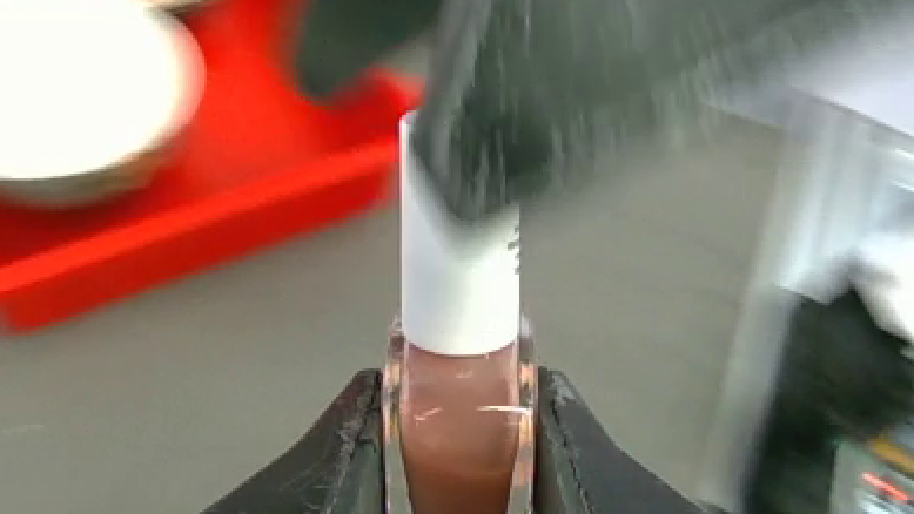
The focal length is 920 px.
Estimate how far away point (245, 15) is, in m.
0.705
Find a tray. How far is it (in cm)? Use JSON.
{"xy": [327, 167], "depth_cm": 54.9}
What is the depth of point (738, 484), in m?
0.561
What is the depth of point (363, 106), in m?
0.622
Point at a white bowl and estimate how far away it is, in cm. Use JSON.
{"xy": [50, 97], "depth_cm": 54.9}
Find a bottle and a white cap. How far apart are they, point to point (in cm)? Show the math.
Bottle: at (461, 374), depth ≈ 11.8 cm
White cap: at (461, 299), depth ≈ 11.5 cm
Difference across the image ≈ 1.0 cm
Depth difference = 11.8 - 11.5 = 0.3 cm
Distance = sqrt(difference across the image^2 + depth difference^2) = sqrt(1.0^2 + 0.3^2) = 1.0 cm
